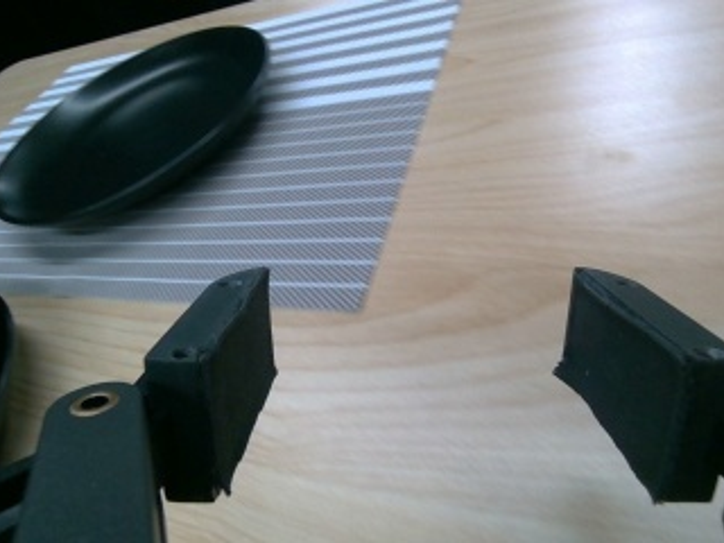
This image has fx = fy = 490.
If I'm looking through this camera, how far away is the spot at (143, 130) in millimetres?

369

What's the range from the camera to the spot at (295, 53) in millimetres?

374

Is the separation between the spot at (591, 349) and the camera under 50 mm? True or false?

false

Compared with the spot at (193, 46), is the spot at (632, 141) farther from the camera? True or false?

false

